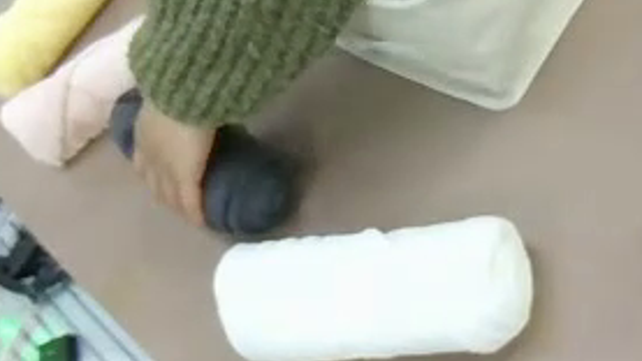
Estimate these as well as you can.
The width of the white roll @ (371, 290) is 9 cm.
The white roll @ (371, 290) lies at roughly 52 cm from the camera.
